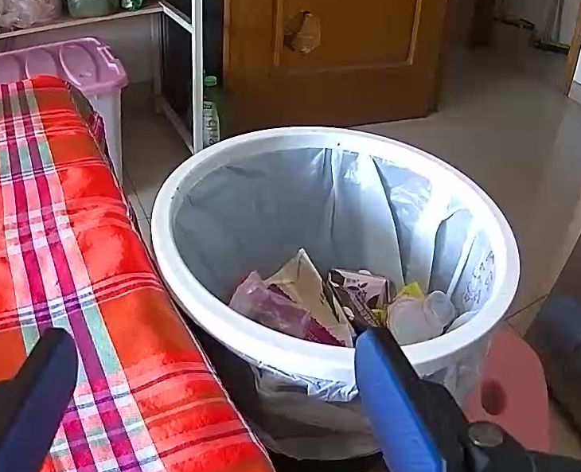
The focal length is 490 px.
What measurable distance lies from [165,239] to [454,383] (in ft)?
0.64

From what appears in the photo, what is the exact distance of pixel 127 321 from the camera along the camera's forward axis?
0.753 feet

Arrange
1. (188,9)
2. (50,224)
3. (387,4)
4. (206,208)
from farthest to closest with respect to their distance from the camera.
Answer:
(387,4)
(188,9)
(206,208)
(50,224)

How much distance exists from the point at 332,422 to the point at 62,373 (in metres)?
0.19

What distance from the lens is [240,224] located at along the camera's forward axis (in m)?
0.39

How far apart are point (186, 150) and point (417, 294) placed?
3.511 feet

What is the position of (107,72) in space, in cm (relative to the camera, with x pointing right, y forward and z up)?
(-38.9, 96.6, 35.6)

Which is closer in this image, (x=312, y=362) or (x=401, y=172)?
(x=312, y=362)

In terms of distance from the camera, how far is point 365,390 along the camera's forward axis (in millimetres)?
111

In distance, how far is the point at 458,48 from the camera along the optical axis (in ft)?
8.41

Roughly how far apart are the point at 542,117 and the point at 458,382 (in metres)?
2.00

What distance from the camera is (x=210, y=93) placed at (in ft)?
3.88

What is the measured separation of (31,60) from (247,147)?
3.020ft

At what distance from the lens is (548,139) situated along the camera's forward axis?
5.696 ft

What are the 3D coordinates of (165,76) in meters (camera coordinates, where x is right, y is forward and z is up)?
(-0.373, 1.408, 0.490)

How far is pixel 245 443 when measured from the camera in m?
0.19

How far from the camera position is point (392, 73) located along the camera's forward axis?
150.6cm

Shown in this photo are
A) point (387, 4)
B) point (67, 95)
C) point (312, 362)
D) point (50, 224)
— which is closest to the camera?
point (312, 362)

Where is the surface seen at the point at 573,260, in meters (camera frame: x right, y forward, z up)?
(0.472, 0.715, -0.047)

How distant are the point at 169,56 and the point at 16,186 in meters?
1.17

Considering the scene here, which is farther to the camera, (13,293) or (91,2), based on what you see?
(91,2)

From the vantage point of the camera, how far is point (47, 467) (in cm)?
16.4

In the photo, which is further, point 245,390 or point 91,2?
point 91,2
